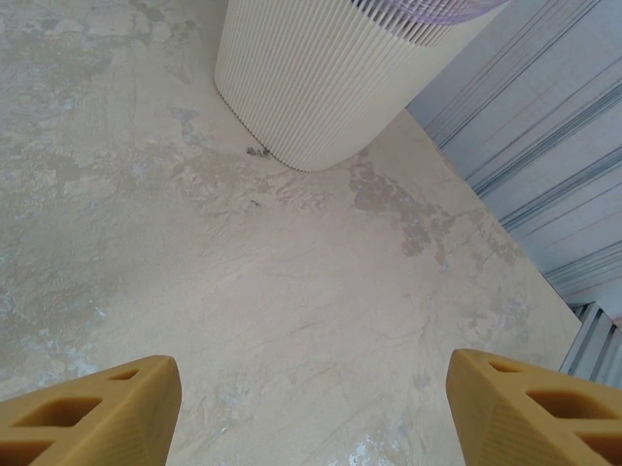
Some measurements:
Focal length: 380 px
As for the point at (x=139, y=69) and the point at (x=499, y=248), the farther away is the point at (x=499, y=248).
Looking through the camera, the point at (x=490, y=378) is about 2.9 inches away.
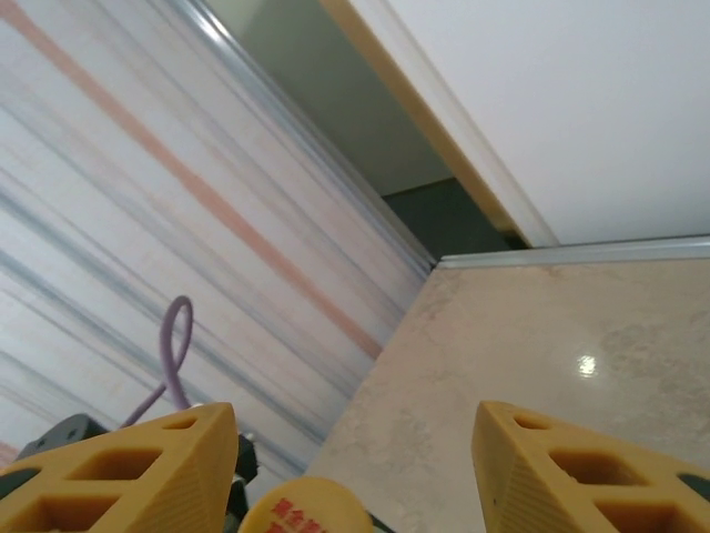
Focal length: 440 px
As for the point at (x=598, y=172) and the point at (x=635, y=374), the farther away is the point at (x=598, y=172).
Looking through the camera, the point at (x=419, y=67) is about 28.9 inches away.
